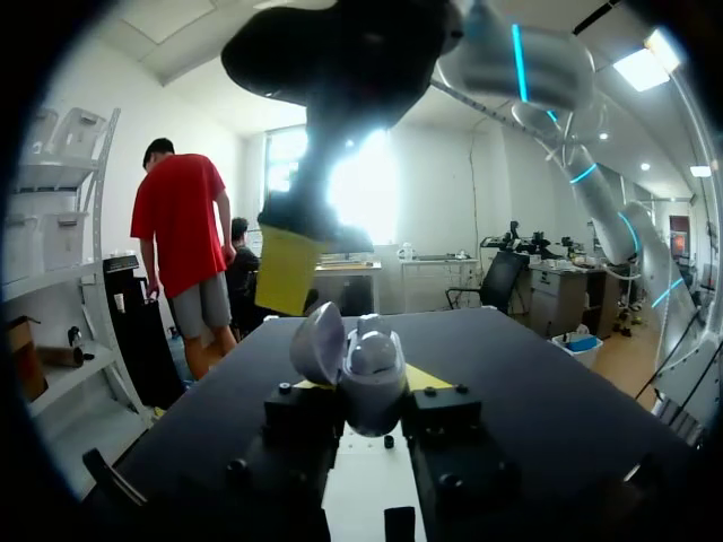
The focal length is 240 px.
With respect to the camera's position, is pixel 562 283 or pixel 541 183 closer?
pixel 562 283

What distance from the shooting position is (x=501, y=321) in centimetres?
54.3

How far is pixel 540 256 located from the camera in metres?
1.682

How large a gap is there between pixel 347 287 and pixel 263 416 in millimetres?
2013

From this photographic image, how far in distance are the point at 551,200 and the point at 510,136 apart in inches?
42.36

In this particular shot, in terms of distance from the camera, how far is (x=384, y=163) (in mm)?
2647

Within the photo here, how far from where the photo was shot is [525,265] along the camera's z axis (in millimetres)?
1698

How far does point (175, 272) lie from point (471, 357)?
3.834 ft

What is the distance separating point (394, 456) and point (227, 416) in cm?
22.0

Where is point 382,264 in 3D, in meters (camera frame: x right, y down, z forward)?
(0.114, -0.127, 2.646)

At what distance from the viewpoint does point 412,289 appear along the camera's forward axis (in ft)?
8.243

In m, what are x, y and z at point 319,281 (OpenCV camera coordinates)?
(-0.512, 0.053, 2.260)

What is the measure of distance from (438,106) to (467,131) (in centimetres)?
59.9

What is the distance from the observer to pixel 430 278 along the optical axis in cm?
245.9

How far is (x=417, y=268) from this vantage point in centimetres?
245.2

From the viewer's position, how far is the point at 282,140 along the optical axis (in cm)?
267.6

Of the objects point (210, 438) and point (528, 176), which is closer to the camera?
point (210, 438)

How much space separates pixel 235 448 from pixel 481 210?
3.176 meters

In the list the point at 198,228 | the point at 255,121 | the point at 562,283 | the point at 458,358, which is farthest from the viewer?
the point at 255,121

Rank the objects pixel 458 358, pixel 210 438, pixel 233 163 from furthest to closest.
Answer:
1. pixel 233 163
2. pixel 458 358
3. pixel 210 438

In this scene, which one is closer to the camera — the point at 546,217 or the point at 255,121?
the point at 255,121

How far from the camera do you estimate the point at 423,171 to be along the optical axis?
267.9cm

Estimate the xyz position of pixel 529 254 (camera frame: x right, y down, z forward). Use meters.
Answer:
(1.325, -0.182, 1.687)
